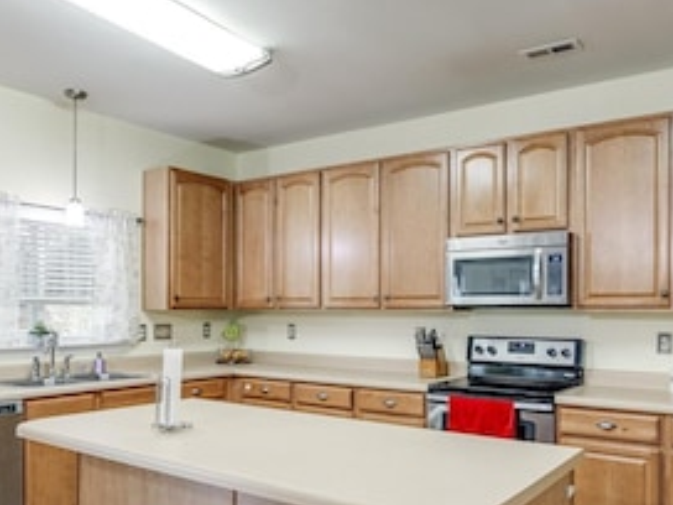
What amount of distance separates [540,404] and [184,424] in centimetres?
184

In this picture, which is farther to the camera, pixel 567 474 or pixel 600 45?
pixel 600 45

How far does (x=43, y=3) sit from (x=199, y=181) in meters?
1.99

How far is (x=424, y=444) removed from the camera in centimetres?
192

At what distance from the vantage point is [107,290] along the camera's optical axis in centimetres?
446

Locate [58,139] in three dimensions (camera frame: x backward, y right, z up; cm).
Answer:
(-426, -178, 69)

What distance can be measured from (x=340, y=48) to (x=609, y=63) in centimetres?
145

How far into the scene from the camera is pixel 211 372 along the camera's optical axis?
4543mm

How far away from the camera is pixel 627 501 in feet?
9.35

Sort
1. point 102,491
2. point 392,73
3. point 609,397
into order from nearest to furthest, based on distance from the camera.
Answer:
1. point 102,491
2. point 609,397
3. point 392,73

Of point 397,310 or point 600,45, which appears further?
point 397,310

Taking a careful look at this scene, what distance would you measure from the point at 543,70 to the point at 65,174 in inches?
119

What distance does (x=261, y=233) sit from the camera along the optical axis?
4.94 metres

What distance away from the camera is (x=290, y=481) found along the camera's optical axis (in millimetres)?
1508

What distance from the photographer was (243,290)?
5014 mm

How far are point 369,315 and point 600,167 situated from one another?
6.43 feet

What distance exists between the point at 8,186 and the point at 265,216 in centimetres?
173

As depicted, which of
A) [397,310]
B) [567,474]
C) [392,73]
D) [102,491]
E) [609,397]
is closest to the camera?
[567,474]

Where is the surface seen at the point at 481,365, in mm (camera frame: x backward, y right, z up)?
(-3964, 945, -745)

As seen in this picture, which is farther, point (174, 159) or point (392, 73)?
point (174, 159)

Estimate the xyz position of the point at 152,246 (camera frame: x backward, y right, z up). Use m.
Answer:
(-4.66, -1.32, 0.01)

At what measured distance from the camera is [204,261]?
4847 mm

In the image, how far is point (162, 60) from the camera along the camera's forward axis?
11.6ft
